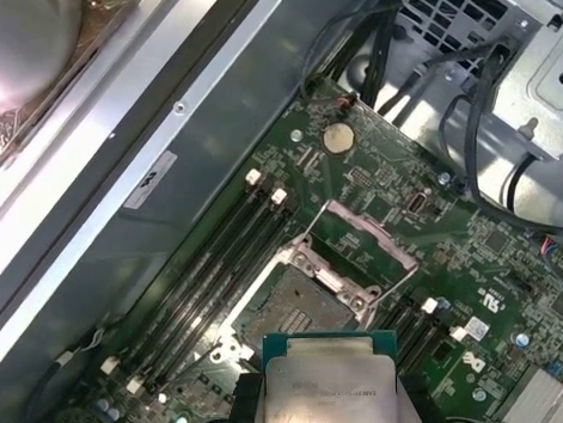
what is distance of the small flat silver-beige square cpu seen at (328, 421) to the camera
Approximately 6.0 in

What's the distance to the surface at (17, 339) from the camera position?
Approximately 6.6 in

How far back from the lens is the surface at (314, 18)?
Approximately 9.6 in

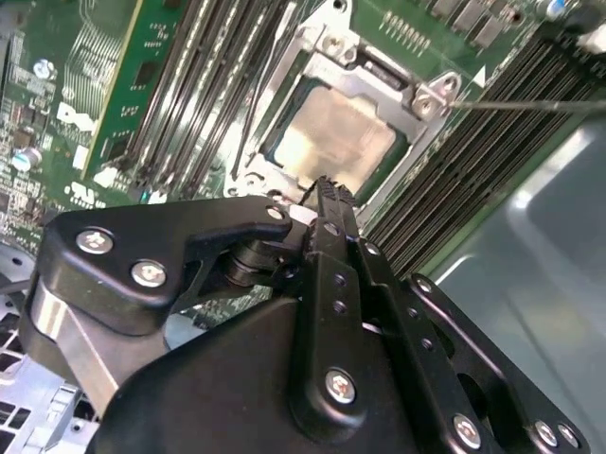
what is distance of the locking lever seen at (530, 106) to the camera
Approximately 6.3 in

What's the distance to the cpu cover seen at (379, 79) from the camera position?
Approximately 6.0 in

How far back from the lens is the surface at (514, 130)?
Approximately 6.5 in

